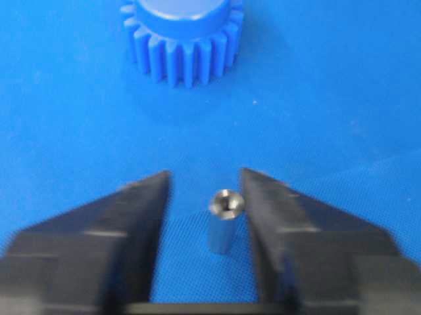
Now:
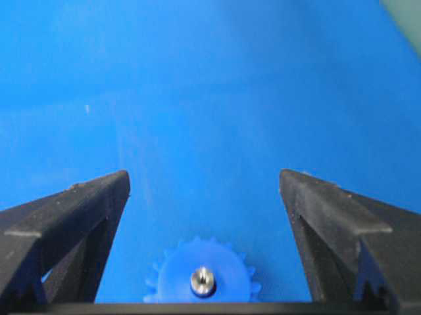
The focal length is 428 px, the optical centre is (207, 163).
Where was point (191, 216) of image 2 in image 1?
out of view
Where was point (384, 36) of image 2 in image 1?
out of view
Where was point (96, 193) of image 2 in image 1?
on the gripper
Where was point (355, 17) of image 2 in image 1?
out of view
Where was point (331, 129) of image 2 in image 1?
out of view
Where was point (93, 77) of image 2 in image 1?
out of view
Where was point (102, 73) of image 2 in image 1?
out of view
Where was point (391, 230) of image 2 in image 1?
on the gripper
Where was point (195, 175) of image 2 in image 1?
out of view
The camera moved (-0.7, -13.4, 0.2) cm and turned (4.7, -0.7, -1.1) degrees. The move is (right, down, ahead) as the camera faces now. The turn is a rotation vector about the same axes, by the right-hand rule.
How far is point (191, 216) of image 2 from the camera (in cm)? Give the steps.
Match in image 1: out of view, so can't triangulate
Depth ≈ 28.6 cm
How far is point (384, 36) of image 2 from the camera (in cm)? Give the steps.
Match in image 1: out of view, so can't triangulate
Depth ≈ 38.8 cm
